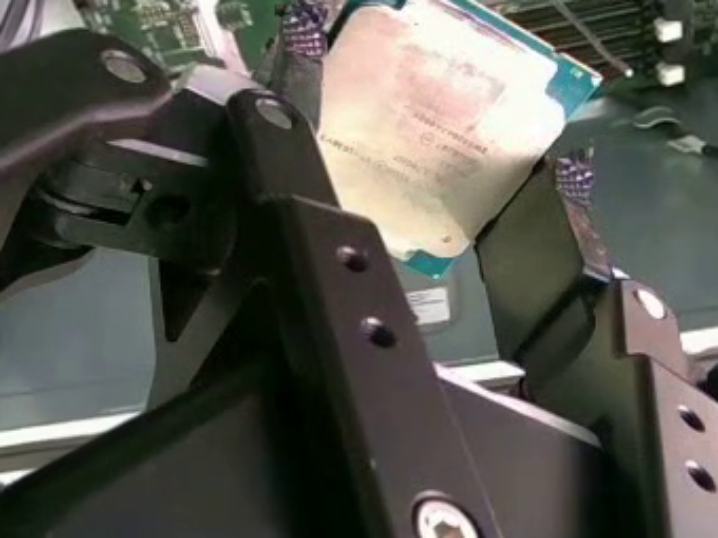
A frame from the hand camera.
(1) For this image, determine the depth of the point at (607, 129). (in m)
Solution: 0.347 meters
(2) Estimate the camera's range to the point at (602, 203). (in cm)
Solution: 30.8 centimeters
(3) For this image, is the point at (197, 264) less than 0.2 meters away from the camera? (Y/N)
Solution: Y
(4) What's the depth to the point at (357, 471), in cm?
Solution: 6.6 centimeters
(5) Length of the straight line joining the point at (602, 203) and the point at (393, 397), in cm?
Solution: 25.3 centimeters
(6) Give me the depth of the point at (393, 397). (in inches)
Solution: 2.9 inches
